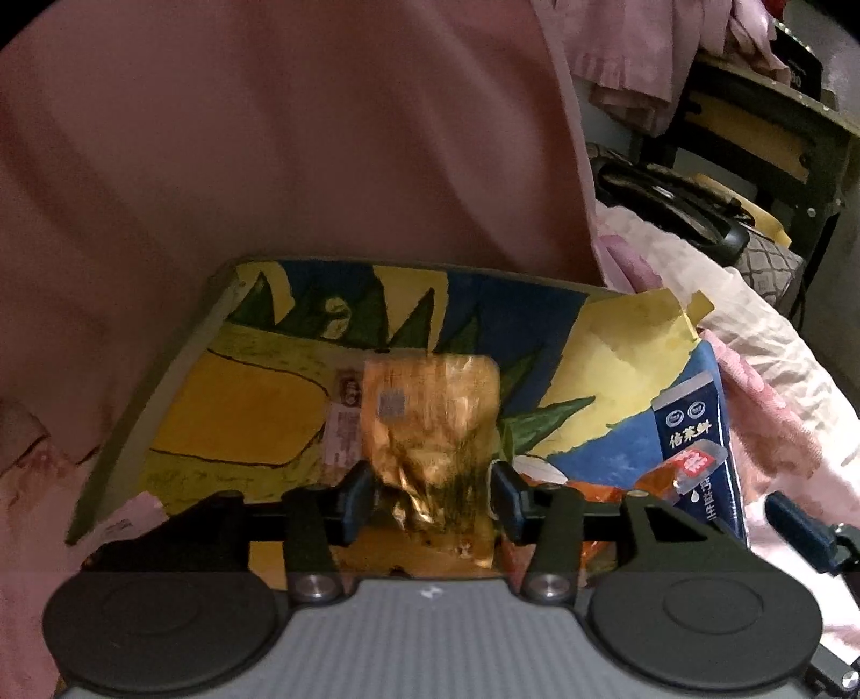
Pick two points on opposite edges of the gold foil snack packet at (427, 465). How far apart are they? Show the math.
Actual size ≈ 7.2 cm
Edges: (425, 542), (432, 355)
Apparent size = √((432 - 425)² + (542 - 355)²) = 187 px
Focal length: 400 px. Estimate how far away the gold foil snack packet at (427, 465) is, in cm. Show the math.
Depth = focal length · actual size / apparent size = 400 · 7.2 / 187 = 15.4 cm
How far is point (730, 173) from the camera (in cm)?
43.8
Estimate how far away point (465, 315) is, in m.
0.27
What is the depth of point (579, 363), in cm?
25.3
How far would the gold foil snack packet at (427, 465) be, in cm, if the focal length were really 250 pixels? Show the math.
Depth = focal length · actual size / apparent size = 250 · 7.2 / 187 = 9.6 cm
